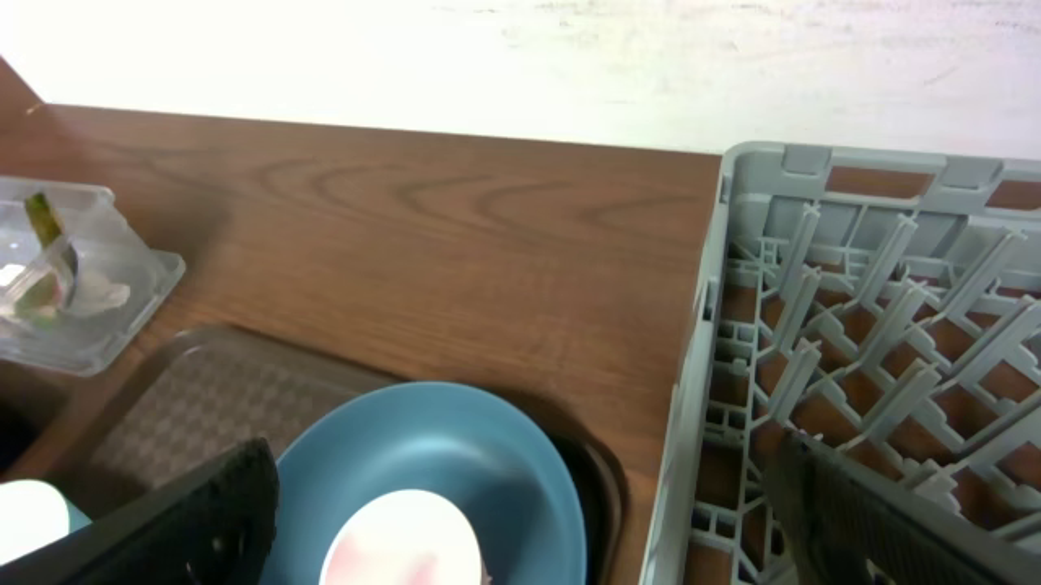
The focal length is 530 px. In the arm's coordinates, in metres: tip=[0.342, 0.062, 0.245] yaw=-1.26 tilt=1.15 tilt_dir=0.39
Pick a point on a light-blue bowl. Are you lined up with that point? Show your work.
Light-blue bowl: pixel (435, 437)
Going straight down, the gripper lands: below the image
Gap right in the image ≈ -0.093 m
Gap up in the image ≈ 0.120 m
Image right, in the arm's axes = (cos(yaw), sin(yaw)) = (cos(-1.26), sin(-1.26)) = (0.306, -0.952)
Image up, in the arm's axes = (-sin(yaw), cos(yaw)) = (0.952, 0.306)
Move = gap right × image right + gap up × image up = -0.093 × (0.306, -0.952) + 0.120 × (0.952, 0.306) = (0.086, 0.125) m
New position = tip + move = (0.342, 0.062) + (0.086, 0.125) = (0.428, 0.187) m
Distance to move = √(0.086² + 0.125²) = 0.152 m
Lined up (within 0.02 m)? 0.152 ≥ 0.02, so no
